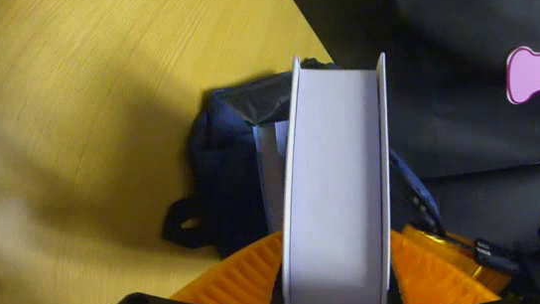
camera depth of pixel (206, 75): 0.338 m
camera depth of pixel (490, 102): 0.558 m
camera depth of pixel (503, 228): 0.706 m
